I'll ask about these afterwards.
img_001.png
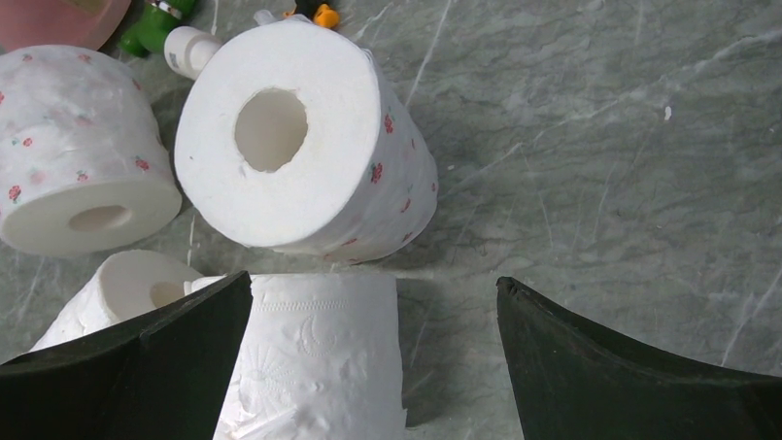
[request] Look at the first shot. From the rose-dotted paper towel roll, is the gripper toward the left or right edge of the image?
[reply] right
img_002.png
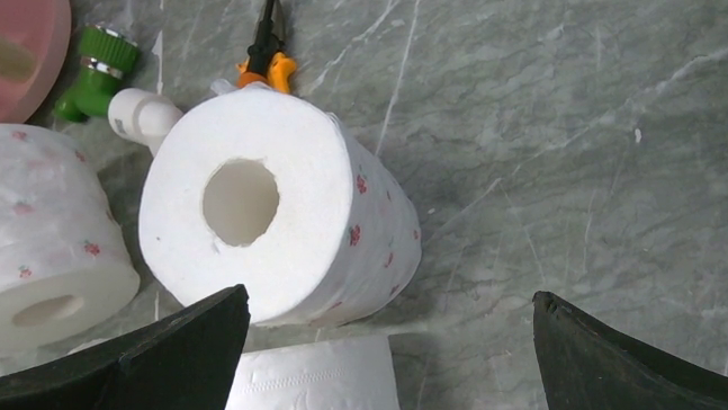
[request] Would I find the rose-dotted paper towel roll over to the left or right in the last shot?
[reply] left
